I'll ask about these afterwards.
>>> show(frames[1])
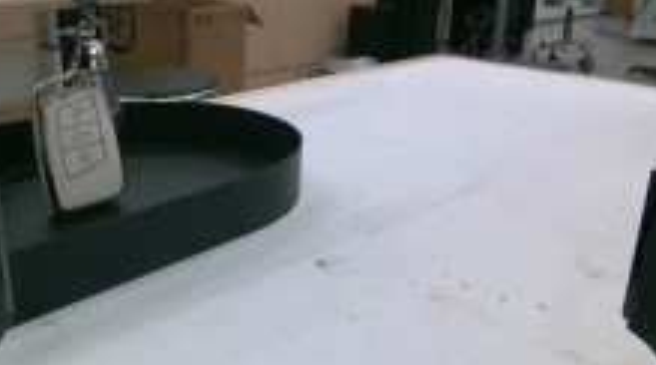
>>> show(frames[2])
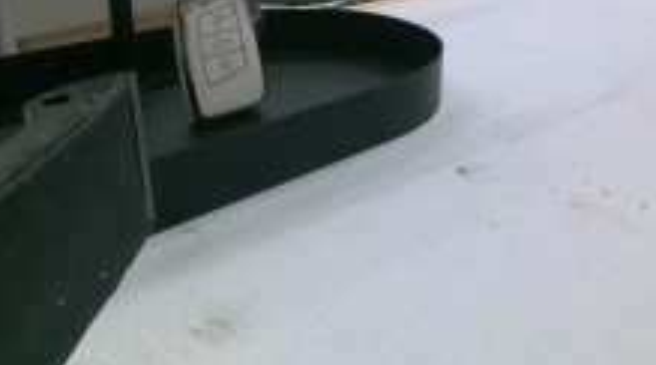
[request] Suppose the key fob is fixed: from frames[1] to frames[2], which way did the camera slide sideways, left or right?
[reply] Left.
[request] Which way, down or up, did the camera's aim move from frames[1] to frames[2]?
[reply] Down.
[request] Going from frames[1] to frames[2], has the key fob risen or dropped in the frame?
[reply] Risen.
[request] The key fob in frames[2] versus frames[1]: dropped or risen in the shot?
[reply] Risen.
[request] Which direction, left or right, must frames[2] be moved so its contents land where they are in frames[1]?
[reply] Left.
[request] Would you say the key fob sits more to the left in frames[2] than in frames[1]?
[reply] No.
